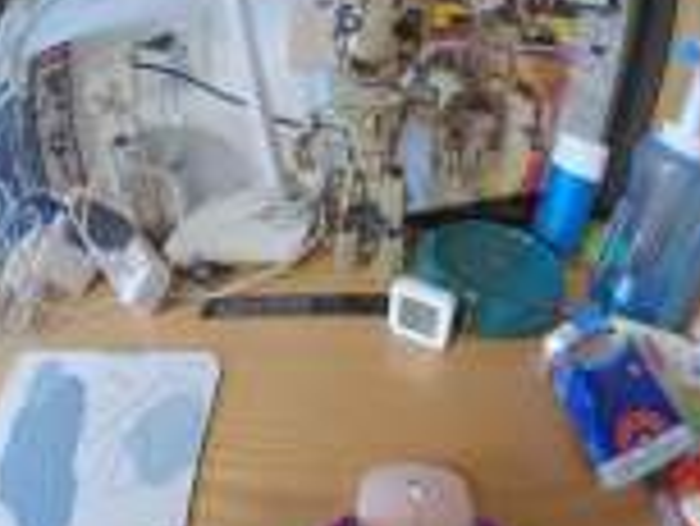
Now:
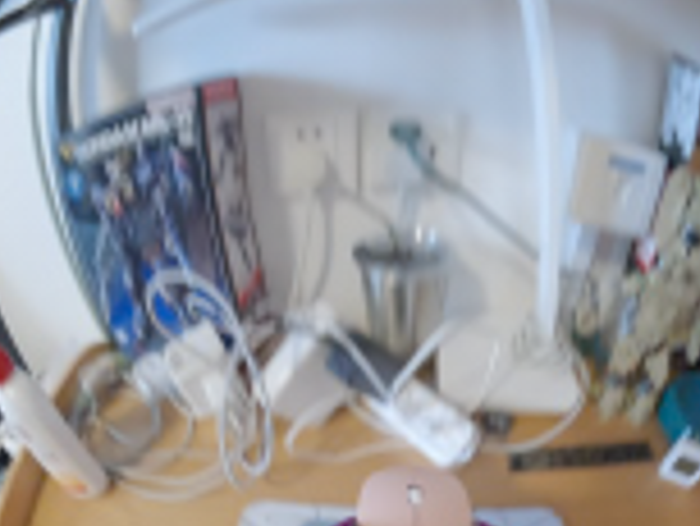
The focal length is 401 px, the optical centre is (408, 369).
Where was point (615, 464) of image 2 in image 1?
[325, 314]
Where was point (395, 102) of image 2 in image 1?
[158, 24]
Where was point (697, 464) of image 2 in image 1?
[433, 313]
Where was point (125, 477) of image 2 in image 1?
out of view
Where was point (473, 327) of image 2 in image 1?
[232, 197]
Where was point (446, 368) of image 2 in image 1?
[181, 230]
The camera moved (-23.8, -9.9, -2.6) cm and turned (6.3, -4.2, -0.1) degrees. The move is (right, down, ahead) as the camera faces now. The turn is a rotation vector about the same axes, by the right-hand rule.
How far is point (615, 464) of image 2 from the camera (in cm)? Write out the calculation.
Match in image 1: (325, 314)
Lens distortion: too large to triangulate
Depth ≈ 33.8 cm
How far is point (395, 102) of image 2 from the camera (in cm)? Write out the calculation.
Match in image 1: (158, 24)
Lens distortion: too large to triangulate
Depth ≈ 30.7 cm
